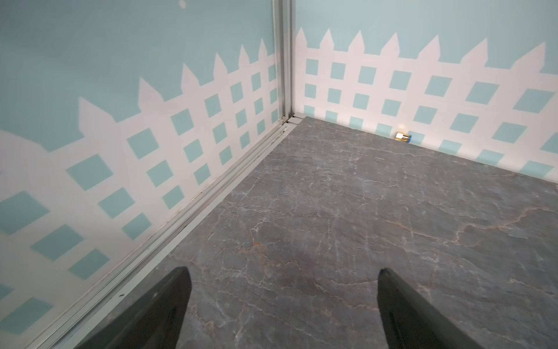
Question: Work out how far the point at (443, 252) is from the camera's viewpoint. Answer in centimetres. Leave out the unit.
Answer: 22.4

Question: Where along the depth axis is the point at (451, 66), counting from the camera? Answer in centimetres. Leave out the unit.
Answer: 31.7

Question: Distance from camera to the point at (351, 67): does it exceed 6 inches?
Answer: Yes.

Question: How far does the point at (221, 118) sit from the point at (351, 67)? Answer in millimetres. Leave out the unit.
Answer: 276

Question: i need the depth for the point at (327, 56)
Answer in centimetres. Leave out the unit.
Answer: 40.8

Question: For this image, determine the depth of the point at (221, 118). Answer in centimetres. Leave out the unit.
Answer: 35.1

